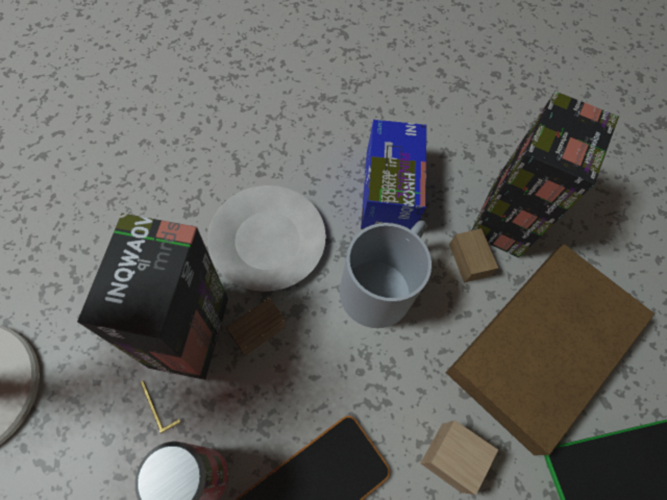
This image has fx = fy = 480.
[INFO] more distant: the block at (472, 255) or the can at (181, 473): the block
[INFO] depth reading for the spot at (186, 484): 352 millimeters
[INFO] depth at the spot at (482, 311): 565 millimeters
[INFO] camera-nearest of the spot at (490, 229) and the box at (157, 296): the box at (157, 296)
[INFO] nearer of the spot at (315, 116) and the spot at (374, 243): the spot at (374, 243)
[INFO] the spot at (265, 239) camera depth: 582 millimeters
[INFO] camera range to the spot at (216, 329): 519 millimeters
